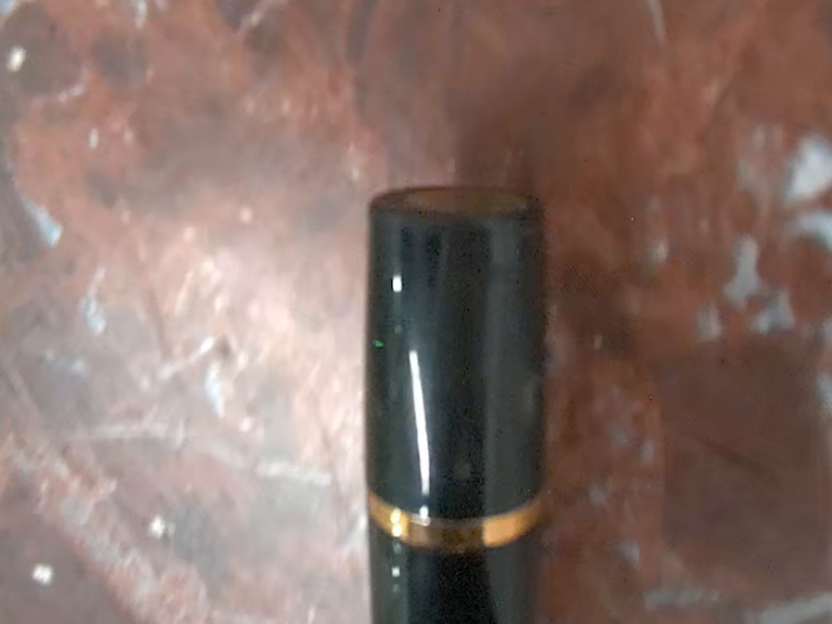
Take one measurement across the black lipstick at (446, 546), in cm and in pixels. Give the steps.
Real span ≈ 1.8 cm
Edge pixels: (369, 546), (537, 546)
Apparent span = 537 − 369 = 168 px
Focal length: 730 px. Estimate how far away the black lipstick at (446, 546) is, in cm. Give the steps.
Depth = focal length × real span ÷ apparent span = 730 × 1.8 ÷ 168 = 7.8 cm
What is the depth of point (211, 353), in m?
0.103
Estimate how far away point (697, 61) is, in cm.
8.0
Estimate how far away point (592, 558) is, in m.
0.099
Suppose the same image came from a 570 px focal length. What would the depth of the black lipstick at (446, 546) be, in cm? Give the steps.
Depth = focal length × real span ÷ apparent span = 570 × 1.8 ÷ 168 = 6.1 cm
